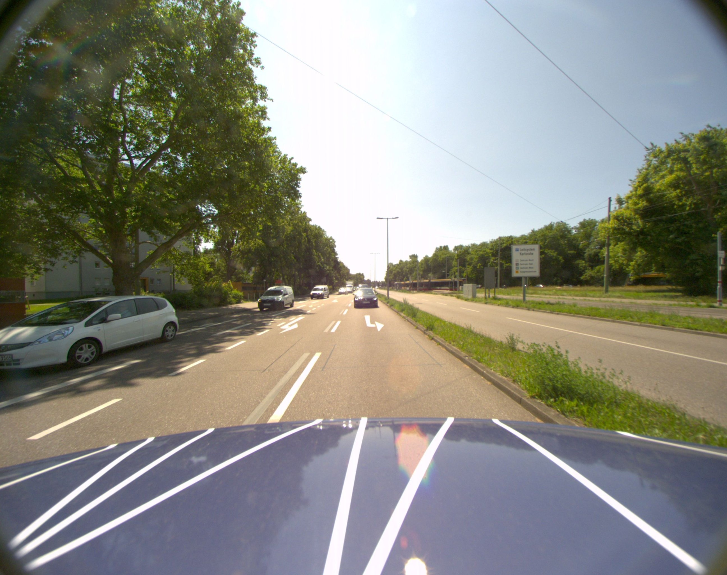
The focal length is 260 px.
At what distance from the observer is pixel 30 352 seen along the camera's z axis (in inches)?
197

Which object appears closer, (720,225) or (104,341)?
(104,341)

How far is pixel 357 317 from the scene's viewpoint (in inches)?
537

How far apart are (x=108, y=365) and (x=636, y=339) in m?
14.6

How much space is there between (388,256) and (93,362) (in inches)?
924

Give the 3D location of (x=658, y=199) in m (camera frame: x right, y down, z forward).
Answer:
(27.29, -8.39, 23.68)

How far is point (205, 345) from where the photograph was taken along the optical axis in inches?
312

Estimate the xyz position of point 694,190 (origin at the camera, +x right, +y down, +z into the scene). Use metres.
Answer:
(26.53, -7.99, 20.55)

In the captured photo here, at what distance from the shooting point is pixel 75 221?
1772cm

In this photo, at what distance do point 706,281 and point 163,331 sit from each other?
3884 cm

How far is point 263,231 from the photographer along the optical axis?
34.6 meters

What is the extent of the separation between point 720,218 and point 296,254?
4764cm

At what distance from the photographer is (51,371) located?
511cm

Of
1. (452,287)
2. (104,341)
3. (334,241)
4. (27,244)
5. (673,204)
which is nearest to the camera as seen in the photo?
(104,341)

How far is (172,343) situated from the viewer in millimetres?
8187

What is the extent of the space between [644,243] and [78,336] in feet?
125

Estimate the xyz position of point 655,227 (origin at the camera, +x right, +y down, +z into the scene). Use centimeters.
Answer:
(2691, -581, 2366)

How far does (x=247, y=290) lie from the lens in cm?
3549

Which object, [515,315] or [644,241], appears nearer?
[515,315]

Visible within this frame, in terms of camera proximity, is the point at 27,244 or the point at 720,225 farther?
the point at 720,225

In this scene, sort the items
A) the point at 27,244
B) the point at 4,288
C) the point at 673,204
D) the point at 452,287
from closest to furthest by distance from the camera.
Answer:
the point at 4,288 → the point at 27,244 → the point at 673,204 → the point at 452,287

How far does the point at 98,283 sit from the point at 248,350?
53.1m

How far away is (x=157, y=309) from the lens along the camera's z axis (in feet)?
25.8
